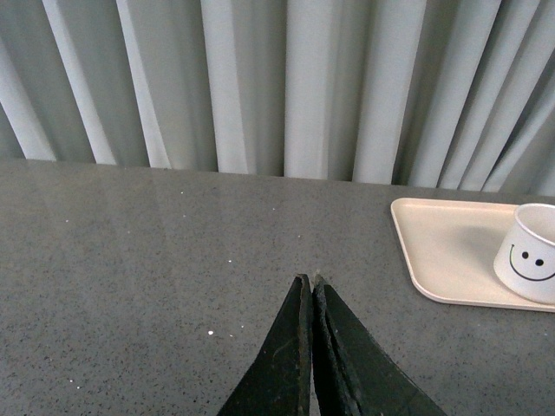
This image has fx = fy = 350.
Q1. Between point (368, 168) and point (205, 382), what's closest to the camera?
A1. It looks like point (205, 382) is nearer.

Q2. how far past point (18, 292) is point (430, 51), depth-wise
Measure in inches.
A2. Roughly 4.9in farther from the camera.

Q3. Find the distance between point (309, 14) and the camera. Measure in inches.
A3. It's about 19.3in away.

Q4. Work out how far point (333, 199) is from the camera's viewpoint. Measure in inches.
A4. Approximately 23.4in.

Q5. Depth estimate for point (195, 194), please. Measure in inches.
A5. That's 23.7in.

